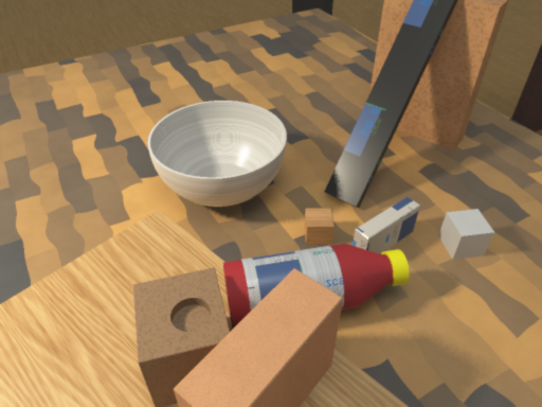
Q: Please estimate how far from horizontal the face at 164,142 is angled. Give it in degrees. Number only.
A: 75
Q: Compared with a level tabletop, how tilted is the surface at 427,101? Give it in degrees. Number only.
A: 90
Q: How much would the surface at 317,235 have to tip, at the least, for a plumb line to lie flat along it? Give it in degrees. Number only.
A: 0
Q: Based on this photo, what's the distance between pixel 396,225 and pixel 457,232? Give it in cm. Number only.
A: 5.6
